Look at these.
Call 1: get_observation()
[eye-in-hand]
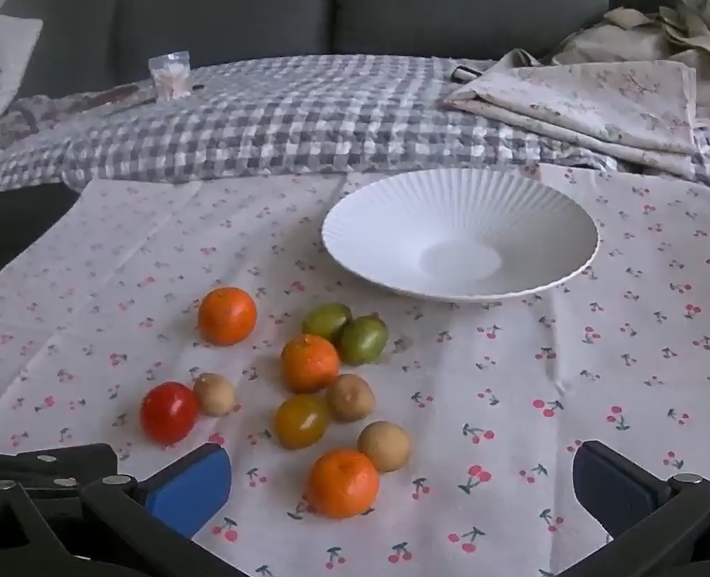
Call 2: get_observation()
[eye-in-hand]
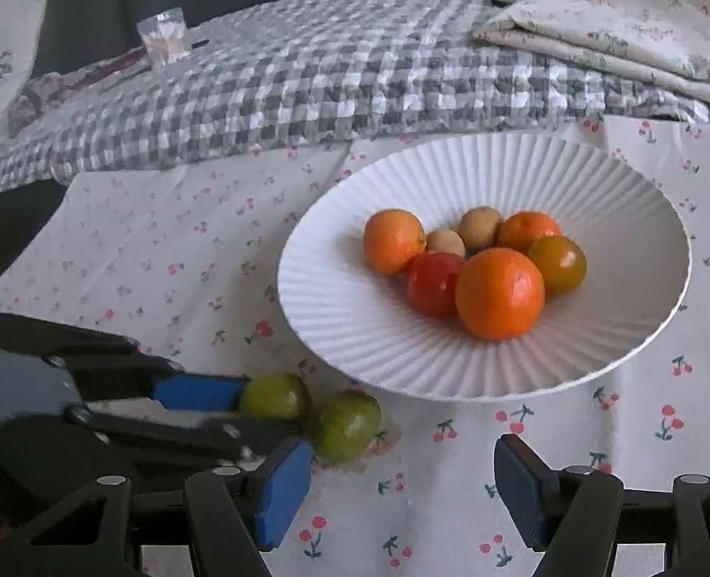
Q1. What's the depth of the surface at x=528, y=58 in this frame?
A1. ~41.1 cm

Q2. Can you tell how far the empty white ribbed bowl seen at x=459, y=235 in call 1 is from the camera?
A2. ~45.1 cm

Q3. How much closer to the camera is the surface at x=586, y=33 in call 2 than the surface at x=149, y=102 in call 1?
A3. 47.1 cm

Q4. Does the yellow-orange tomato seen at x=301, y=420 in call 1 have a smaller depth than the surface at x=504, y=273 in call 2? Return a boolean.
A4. False

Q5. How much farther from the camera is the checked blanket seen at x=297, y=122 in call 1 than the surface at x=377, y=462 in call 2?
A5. 40.0 cm

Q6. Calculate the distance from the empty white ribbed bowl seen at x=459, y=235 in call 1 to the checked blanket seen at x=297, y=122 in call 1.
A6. ~28.6 cm

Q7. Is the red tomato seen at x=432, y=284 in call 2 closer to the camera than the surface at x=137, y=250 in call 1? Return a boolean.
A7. True

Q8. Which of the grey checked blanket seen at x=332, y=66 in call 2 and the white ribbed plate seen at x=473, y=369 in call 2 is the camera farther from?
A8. The grey checked blanket

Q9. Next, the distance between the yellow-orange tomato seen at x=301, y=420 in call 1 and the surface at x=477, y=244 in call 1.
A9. ~23.7 cm

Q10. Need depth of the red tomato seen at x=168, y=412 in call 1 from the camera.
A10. ~28.5 cm

